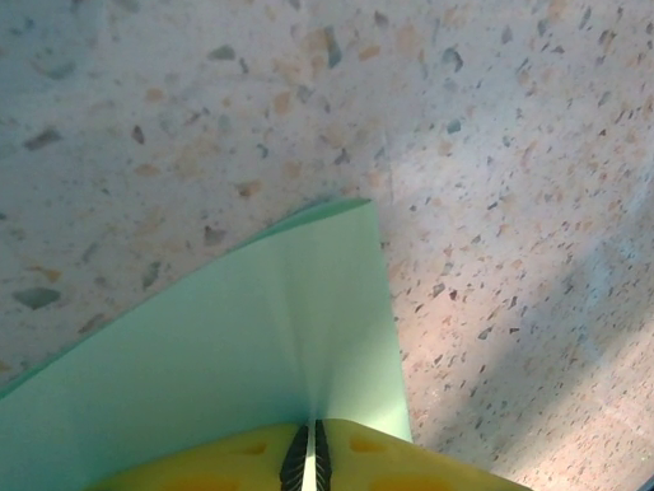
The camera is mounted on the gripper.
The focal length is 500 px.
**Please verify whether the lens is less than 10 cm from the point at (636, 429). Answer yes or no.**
no

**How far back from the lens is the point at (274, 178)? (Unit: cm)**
6.5

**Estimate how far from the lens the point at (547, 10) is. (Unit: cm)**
8.2

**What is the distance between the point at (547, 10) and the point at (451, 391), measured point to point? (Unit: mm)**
80

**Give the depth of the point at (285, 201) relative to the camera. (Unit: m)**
0.067

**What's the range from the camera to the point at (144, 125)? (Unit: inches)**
2.1

